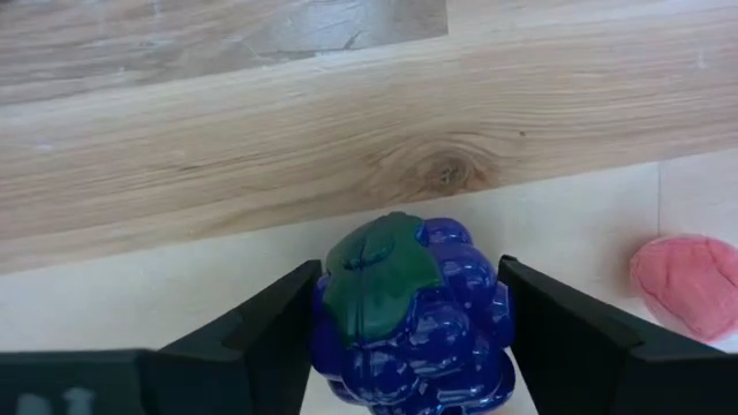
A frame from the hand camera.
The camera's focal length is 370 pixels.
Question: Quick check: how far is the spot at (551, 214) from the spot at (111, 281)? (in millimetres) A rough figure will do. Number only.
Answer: 132

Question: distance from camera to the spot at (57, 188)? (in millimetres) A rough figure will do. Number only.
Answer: 101

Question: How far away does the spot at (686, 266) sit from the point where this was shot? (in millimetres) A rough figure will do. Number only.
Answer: 100

